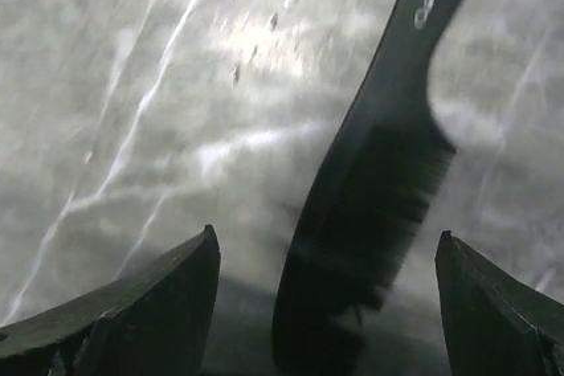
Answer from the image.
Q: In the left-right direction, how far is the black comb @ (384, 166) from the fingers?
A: 0.7 in right
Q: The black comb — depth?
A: 6.1 in
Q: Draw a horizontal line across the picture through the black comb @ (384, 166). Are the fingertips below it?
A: yes
